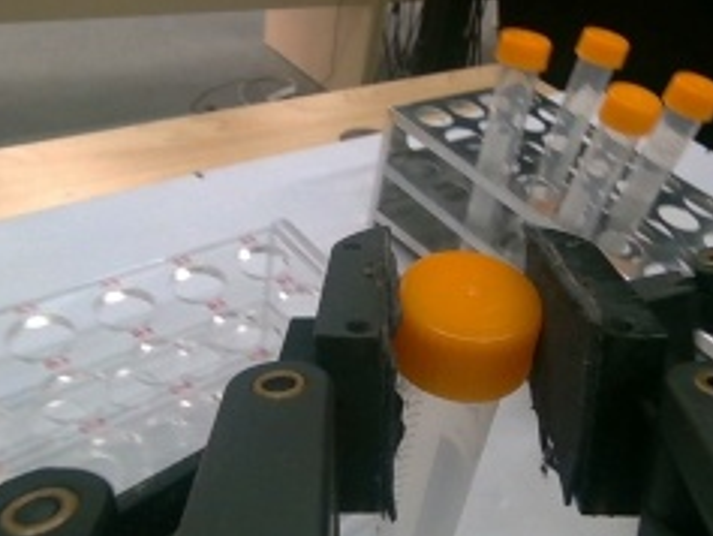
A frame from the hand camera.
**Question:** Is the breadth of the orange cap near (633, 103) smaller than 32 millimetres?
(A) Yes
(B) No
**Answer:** (A) Yes

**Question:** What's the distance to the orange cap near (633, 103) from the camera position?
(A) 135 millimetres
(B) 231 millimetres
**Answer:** (B) 231 millimetres

